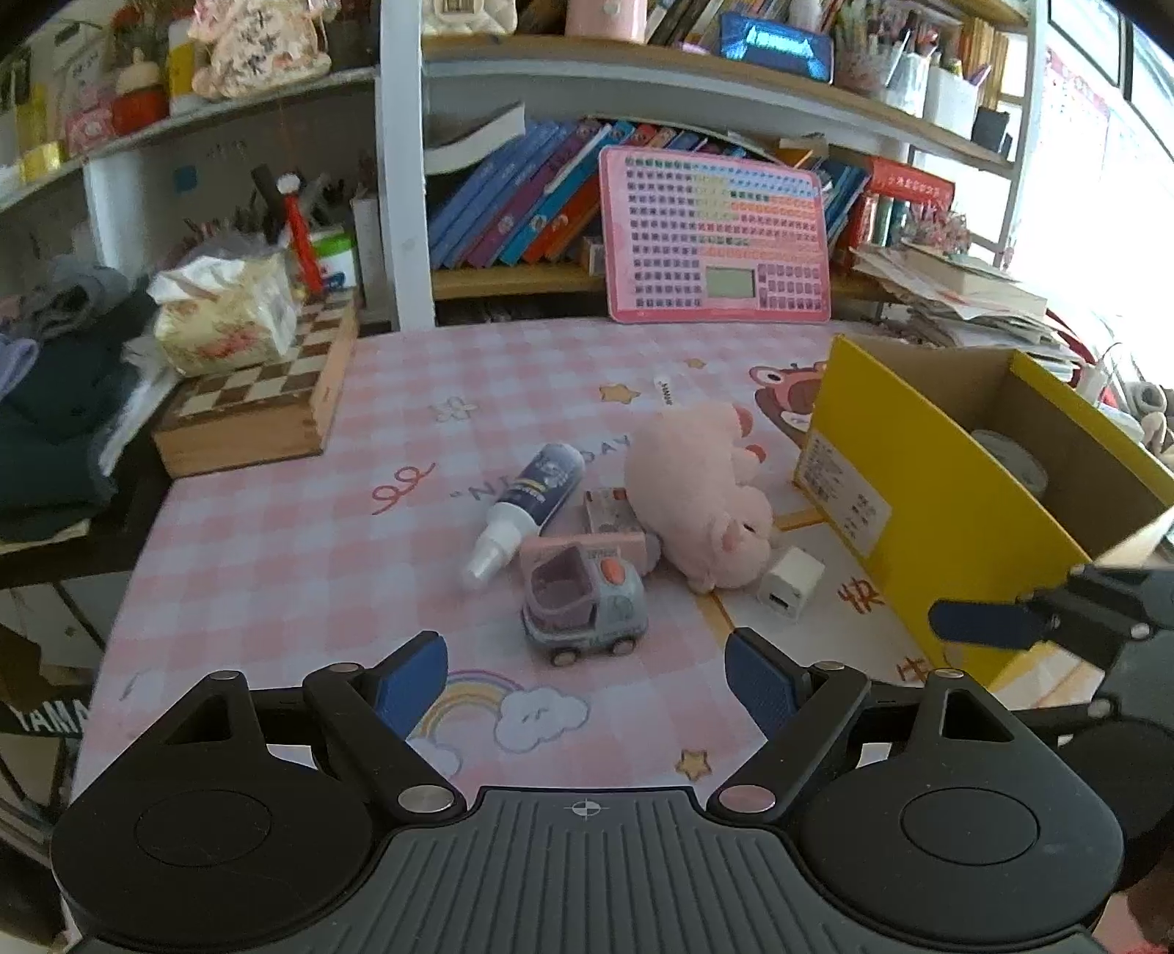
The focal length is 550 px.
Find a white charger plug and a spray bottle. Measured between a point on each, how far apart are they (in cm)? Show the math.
White charger plug: pixel (789, 583), depth ≈ 27.4 cm
Spray bottle: pixel (525, 503), depth ≈ 30.3 cm
Offset across the image ≈ 14.7 cm
Depth offset = 30.3 - 27.4 = 2.9 cm
Straight-line distance = √(offset across the image² + depth offset²) = √(14.7² + 2.9²) = 15.0 cm
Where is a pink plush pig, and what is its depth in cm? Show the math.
Position in the image: (698, 492)
Edge pixels: (672, 407), (723, 588)
Apparent size = √((723 - 672)² + (588 - 407)²) = 188 px
Real size ≈ 10.4 cm
Depth = focal length × real size / apparent size = 550 × 10.4 / 188 = 30.4 cm
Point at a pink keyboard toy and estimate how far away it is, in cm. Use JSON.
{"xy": [715, 235], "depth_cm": 58.8}
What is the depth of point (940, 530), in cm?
25.0
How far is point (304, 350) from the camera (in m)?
0.416
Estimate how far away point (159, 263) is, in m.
0.542
